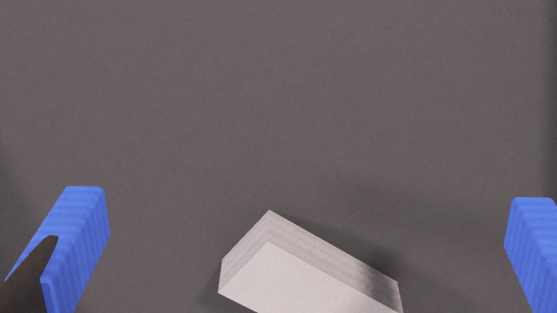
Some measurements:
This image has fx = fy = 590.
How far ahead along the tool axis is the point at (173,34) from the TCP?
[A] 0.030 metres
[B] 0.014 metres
[A] 0.030 metres
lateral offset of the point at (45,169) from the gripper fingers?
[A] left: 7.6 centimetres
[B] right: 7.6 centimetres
[A] left: 7.6 centimetres
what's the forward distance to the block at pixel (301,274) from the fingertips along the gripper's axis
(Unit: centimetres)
2.3 centimetres
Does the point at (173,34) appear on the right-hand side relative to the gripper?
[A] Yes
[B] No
[B] No
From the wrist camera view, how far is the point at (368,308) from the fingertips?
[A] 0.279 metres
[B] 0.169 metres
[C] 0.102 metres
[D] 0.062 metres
[D] 0.062 metres
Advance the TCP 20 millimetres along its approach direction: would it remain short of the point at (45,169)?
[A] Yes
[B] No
[A] Yes
